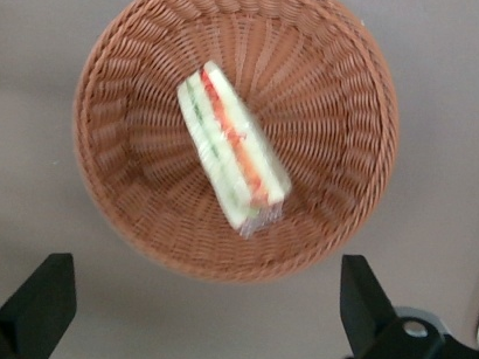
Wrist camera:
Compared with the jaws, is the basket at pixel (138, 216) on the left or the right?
left

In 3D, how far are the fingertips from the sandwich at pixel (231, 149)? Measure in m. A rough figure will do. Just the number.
0.20

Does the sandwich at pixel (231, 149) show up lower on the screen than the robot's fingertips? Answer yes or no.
No

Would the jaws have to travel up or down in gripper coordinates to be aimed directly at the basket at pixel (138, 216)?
down

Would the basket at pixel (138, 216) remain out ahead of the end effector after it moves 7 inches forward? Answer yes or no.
Yes

